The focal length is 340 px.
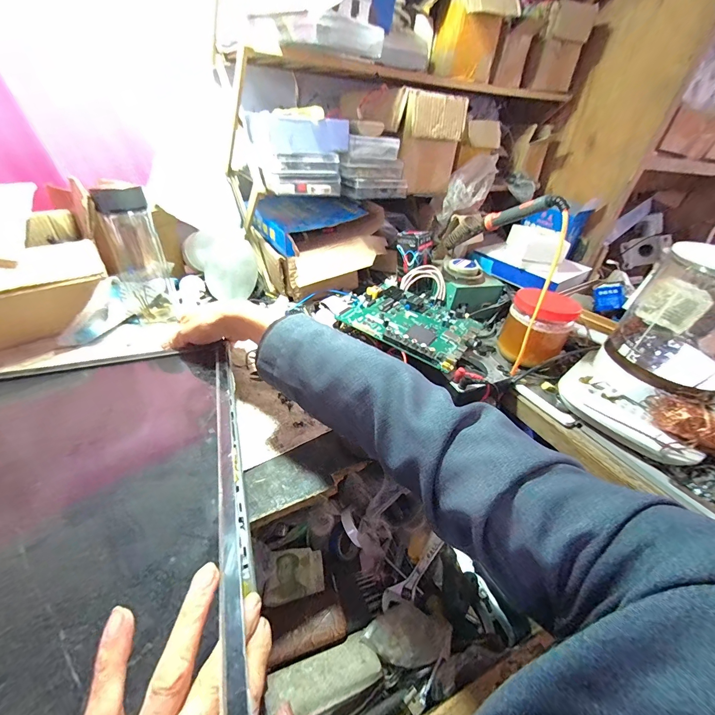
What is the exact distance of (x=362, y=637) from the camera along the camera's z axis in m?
0.398

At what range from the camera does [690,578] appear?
6.15 inches

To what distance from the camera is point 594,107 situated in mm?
774

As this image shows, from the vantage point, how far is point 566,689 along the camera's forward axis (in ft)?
0.573

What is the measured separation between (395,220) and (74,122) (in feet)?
1.982

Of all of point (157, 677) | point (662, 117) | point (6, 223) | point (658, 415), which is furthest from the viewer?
point (662, 117)

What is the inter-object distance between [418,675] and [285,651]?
6.04 inches

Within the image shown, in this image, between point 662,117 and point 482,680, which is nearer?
point 482,680

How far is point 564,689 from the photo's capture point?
17.5 centimetres

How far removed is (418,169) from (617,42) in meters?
0.508

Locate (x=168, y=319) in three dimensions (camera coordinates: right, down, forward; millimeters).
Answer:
(-331, -66, 599)

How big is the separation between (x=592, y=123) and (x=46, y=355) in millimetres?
1165

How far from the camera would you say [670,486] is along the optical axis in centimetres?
39.3

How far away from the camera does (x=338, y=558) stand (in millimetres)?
477

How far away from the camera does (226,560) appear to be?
0.234 meters

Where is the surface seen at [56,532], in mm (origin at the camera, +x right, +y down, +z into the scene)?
(-249, 145, 283)

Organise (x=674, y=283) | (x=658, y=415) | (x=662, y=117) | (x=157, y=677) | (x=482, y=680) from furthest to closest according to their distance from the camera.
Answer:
(x=662, y=117) → (x=674, y=283) → (x=658, y=415) → (x=482, y=680) → (x=157, y=677)

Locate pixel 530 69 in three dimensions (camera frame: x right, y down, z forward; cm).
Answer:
(36.0, -60.0, 71.1)

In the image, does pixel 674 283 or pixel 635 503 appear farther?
pixel 674 283

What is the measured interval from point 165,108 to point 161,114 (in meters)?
0.014

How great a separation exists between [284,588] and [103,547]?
0.815ft

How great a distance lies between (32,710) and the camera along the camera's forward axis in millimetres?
204

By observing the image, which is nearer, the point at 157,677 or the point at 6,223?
the point at 157,677
